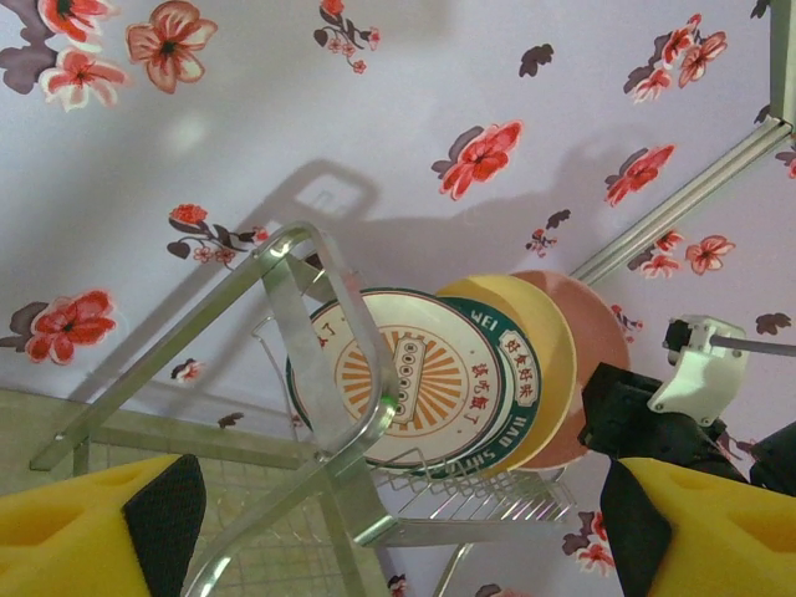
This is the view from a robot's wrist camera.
Q: Does the teal-rimmed plate near (520, 386) come before or after the image centre in a left-to-right scan?
A: after
Q: Relative to the teal-rimmed plate near (520, 386), is the camera's pointing error a leftward one?
A: yes
